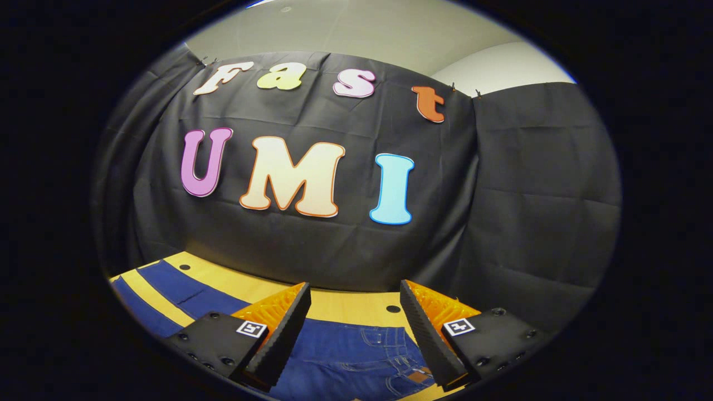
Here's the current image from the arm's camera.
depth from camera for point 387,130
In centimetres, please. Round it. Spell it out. Sixty-seven centimetres
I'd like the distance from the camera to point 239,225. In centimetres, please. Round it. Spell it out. Fifty-three centimetres
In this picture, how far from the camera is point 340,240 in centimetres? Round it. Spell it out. Sixty-two centimetres
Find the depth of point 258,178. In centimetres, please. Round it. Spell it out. Fifty-four centimetres
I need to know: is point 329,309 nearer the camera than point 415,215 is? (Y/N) Y
